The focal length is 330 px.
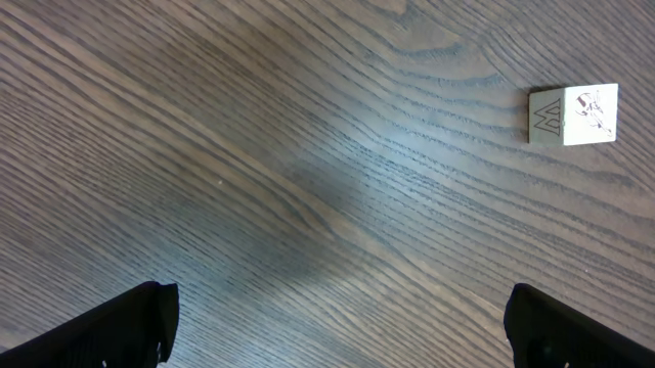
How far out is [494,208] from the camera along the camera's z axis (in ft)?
0.694

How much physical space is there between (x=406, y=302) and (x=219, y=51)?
19.0 cm

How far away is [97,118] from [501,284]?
267 millimetres

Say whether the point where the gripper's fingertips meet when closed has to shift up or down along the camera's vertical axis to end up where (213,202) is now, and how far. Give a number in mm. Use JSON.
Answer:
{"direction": "up", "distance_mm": 23}

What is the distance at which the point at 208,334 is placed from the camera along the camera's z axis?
206 mm

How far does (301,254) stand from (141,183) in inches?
4.00

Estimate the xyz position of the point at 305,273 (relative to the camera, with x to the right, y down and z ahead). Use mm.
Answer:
(-15, 55, 206)

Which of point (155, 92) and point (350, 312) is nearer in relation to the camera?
point (155, 92)

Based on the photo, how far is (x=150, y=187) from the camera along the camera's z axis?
0.626ft

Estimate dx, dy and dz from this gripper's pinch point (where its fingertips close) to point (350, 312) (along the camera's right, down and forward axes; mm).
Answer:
(15, 48, 117)

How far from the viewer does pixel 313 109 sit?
0.194 meters

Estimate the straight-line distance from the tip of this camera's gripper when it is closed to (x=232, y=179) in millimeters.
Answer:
120

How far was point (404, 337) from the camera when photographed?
218 mm

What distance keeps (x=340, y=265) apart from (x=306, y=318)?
41mm

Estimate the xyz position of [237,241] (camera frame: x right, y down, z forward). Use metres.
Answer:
(-0.055, 0.034, 0.200)

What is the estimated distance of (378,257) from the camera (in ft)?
0.685

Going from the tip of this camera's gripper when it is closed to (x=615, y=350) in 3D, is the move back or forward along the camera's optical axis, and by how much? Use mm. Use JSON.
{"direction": "back", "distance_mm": 34}

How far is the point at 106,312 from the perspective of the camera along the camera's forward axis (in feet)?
0.241

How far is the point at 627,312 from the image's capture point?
9.10 inches

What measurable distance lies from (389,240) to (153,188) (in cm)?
14.4

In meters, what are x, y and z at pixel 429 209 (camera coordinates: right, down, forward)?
(0.063, 0.015, 0.208)

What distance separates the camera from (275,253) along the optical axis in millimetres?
203

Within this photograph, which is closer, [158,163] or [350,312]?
[158,163]
